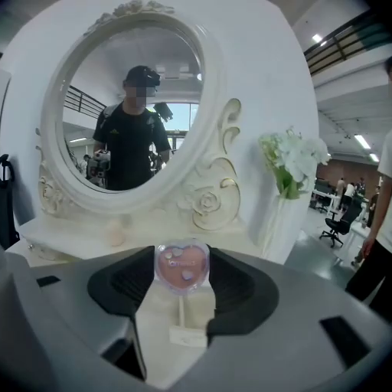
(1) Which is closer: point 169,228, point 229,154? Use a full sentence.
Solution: Looking at point 169,228 and point 229,154, the camera sits closer to point 229,154.
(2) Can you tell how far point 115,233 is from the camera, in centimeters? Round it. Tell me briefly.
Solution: The depth at point 115,233 is 22 cm.
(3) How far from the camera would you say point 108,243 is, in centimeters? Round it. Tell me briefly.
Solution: The range from the camera to point 108,243 is 21 cm.
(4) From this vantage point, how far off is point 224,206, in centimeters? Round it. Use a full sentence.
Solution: The estimated depth of point 224,206 from the camera is 27 cm.
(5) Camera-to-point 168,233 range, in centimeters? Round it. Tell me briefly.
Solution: The depth of point 168,233 is 28 cm.
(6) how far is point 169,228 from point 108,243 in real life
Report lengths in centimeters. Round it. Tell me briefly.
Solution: The distance of point 108,243 from point 169,228 is about 15 cm.
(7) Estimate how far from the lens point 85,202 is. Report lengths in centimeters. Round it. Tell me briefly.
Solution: Judging by eye, point 85,202 is 23 cm from the camera.
